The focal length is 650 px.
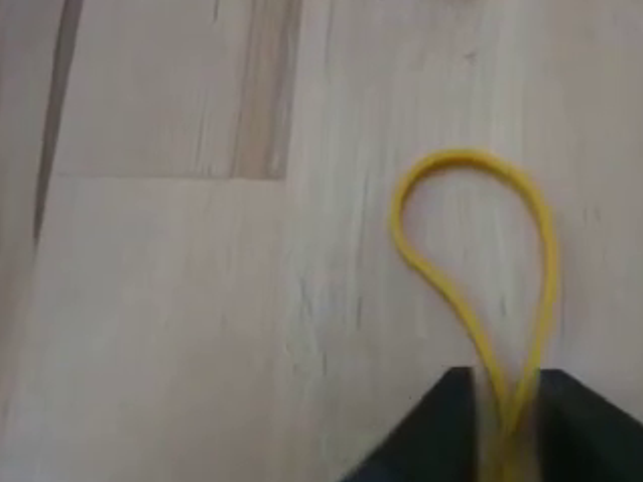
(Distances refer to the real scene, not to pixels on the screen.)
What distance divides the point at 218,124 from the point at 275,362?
0.046m

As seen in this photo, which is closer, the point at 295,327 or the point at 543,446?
the point at 543,446

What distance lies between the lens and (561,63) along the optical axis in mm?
120

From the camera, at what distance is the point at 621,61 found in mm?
118

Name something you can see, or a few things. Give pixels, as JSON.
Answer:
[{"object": "yellow rubber band", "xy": [484, 289]}]

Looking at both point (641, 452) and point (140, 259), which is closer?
point (641, 452)

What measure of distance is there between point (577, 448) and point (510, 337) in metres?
0.034

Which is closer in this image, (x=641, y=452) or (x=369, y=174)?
(x=641, y=452)

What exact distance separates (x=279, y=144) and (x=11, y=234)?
0.165 feet

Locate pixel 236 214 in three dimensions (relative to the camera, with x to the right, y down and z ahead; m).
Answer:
(-0.015, -0.005, 0.123)

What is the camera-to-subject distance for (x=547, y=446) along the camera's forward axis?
9.1 cm

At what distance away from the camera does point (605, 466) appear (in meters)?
0.066

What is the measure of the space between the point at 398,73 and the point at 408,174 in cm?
2.1

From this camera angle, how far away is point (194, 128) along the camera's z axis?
0.129m

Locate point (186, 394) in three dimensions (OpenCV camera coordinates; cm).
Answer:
(-2.2, 2.6, 11.6)

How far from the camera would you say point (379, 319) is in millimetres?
113

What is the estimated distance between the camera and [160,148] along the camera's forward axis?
0.424 feet

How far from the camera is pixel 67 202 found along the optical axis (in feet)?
0.425
